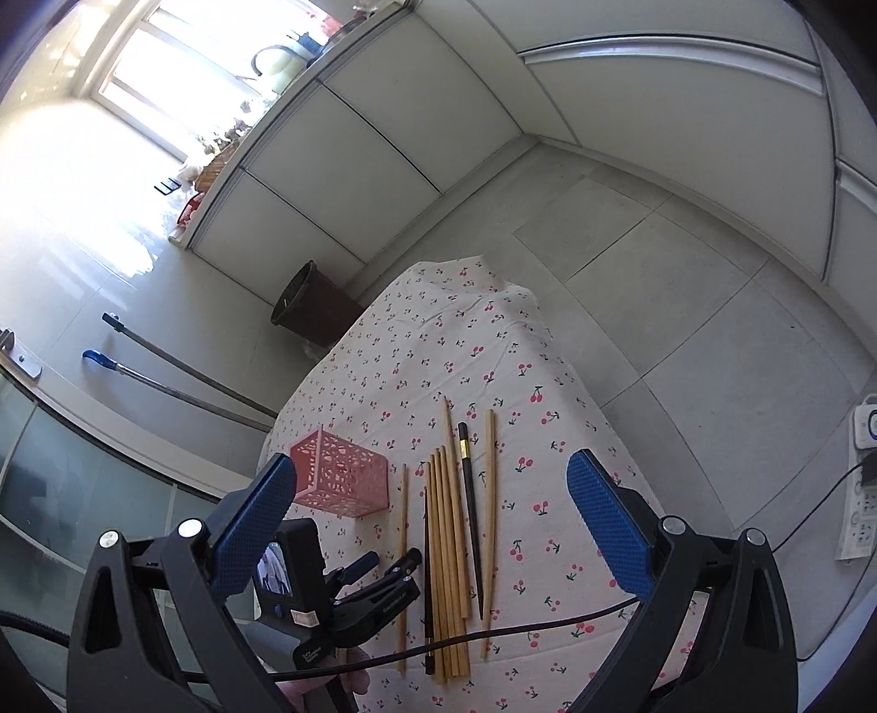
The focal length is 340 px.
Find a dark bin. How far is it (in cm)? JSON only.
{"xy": [312, 307], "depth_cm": 106.4}
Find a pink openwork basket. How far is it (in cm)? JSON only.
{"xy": [342, 479], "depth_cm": 34.2}
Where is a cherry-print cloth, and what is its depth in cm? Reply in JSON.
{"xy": [464, 335], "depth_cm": 42.7}
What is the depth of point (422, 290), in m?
0.53
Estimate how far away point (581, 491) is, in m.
0.10
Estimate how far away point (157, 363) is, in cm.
72.2
